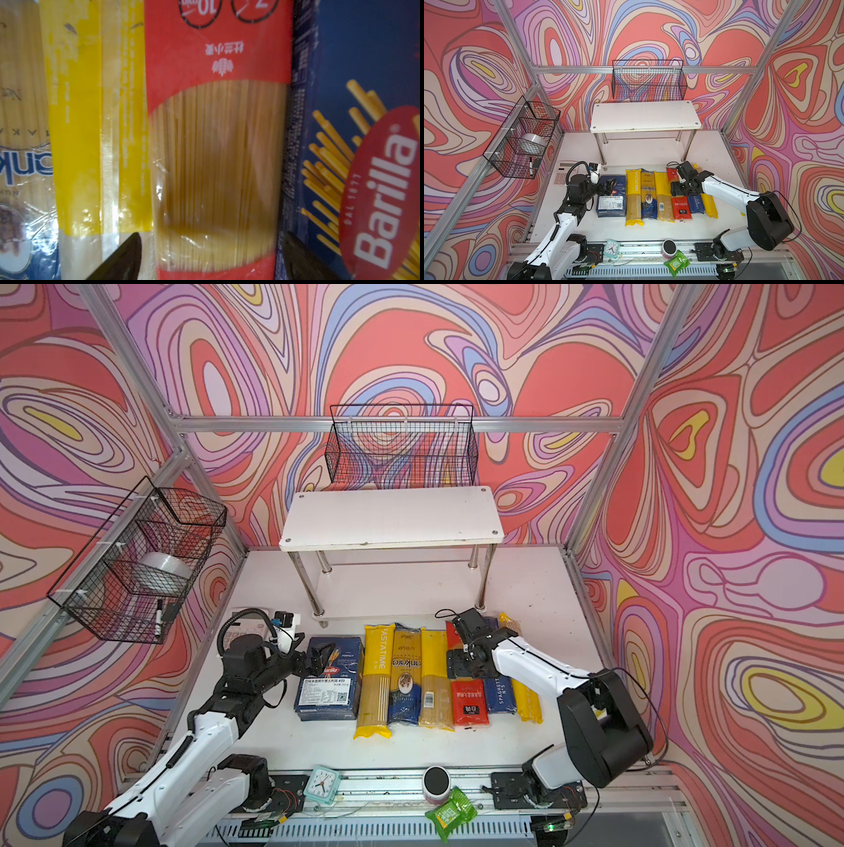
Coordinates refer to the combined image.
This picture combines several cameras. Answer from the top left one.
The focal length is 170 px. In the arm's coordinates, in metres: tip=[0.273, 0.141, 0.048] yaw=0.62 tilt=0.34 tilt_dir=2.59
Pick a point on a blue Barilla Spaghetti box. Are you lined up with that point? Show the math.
Blue Barilla Spaghetti box: at (365, 115)
Spot straight below the gripper: (208, 236)
Error right in the image ≈ 0.074 m
Error up in the image ≈ 0.065 m
Image right, in the arm's axes = (cos(yaw), sin(yaw)) = (cos(0.62), sin(0.62)) = (0.814, 0.581)
Image up, in the arm's axes = (-sin(yaw), cos(yaw)) = (-0.581, 0.814)
Move = error right × image right + error up × image up = 0.074 × (0.814, 0.581) + 0.065 × (-0.581, 0.814) = (0.022, 0.096) m
Goal = tip + move = (0.273, 0.141) + (0.022, 0.096) = (0.295, 0.237) m
Length of the move = √(0.022² + 0.096²) = 0.098 m
Lined up (within 0.02 m)? 0.098 ≥ 0.02, so no
